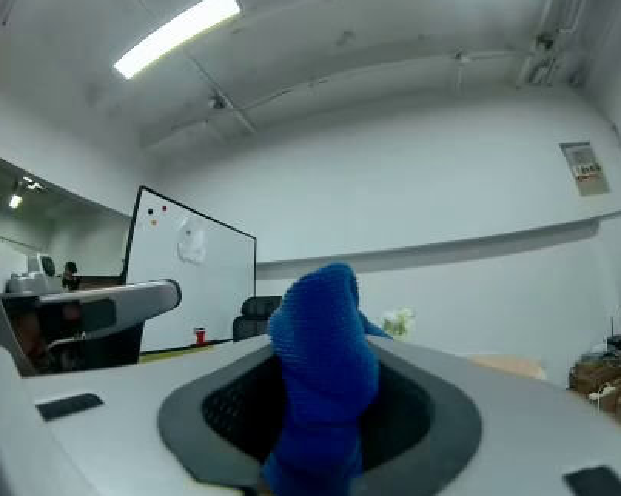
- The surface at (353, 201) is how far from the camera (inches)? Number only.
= 77.1
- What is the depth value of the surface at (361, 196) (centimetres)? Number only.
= 194.1
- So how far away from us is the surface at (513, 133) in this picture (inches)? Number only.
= 60.0
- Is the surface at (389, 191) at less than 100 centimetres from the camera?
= no
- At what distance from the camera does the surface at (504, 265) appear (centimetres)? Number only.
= 153.6
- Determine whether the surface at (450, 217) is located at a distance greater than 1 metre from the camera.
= yes
